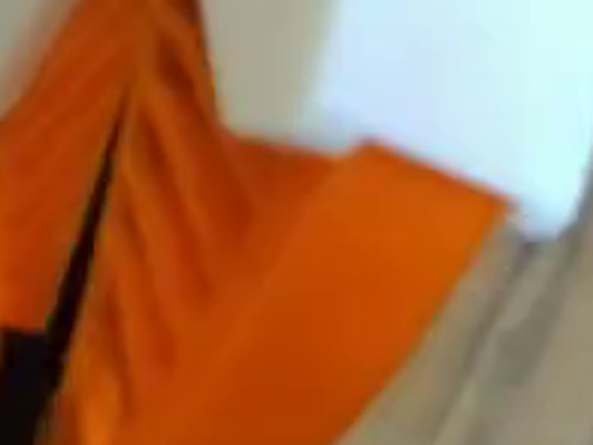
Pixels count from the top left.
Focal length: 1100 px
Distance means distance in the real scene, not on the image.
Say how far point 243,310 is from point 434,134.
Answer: 1.0 in
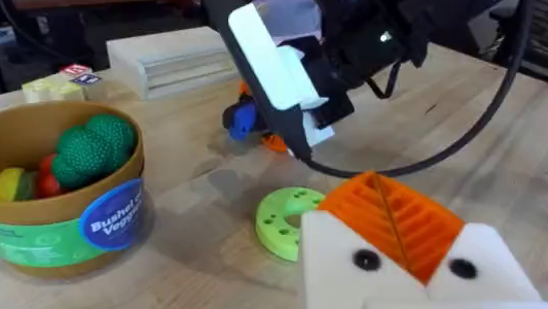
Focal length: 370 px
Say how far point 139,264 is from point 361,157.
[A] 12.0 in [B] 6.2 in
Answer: A
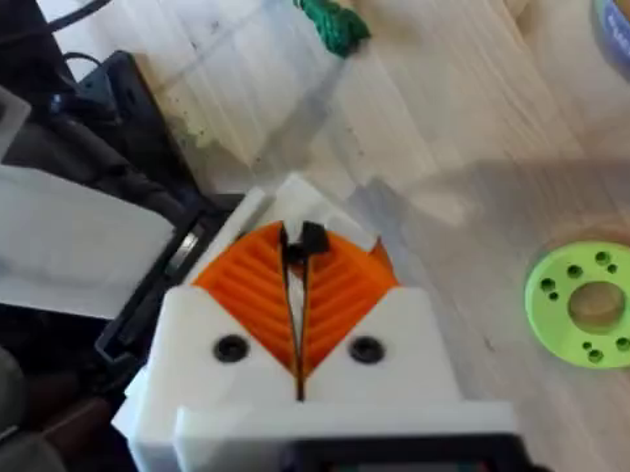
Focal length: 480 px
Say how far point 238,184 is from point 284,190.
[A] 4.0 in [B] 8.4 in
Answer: B
